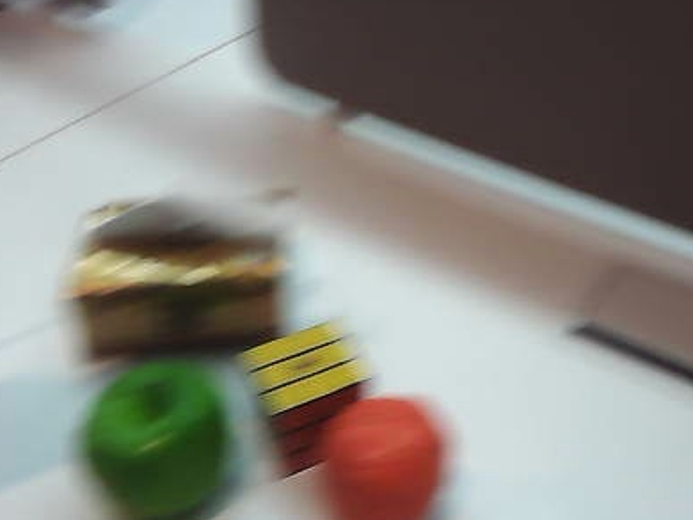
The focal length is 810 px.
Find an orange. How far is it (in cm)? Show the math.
Position in the image: (381, 448)
Edge pixels: (327, 479), (443, 452)
Apparent size = √((443 − 327)² + (479 − 452)²) = 119 px
Actual size ≈ 6.4 cm
Depth = focal length × actual size ÷ apparent size = 810 × 6.4 ÷ 119 = 43.6 cm
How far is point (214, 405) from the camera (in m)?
0.440
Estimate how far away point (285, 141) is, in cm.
74.7
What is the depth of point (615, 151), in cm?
63.6
